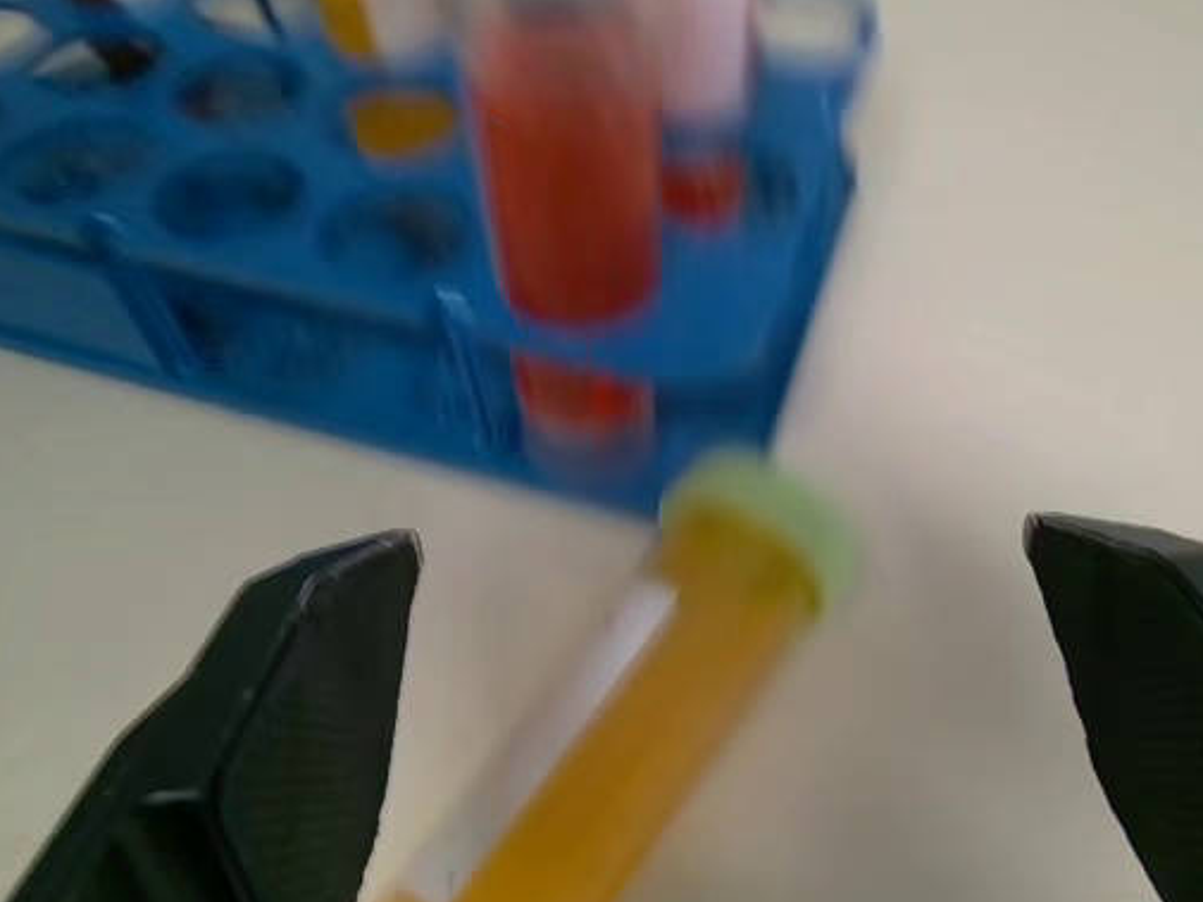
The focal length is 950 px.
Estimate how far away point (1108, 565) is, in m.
0.086
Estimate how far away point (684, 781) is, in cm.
13.8
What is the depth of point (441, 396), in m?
0.183
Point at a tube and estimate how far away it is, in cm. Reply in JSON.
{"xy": [627, 731], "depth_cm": 13.5}
